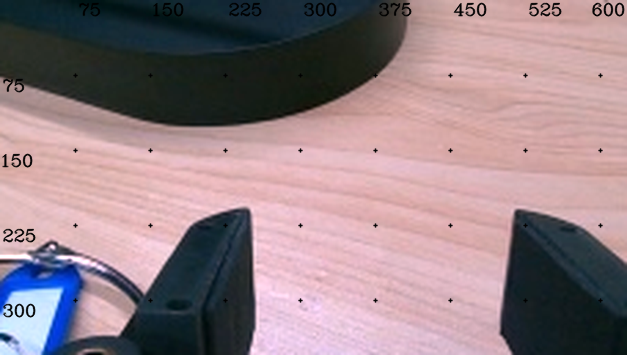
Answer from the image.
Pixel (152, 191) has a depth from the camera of 20 centimetres.
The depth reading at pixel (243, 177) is 20 centimetres.
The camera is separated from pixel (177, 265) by 8 centimetres.
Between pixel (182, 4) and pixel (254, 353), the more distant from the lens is pixel (182, 4).
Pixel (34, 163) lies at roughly 21 centimetres from the camera.
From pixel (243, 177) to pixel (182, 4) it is 13 centimetres.
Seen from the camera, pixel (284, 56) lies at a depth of 21 centimetres.
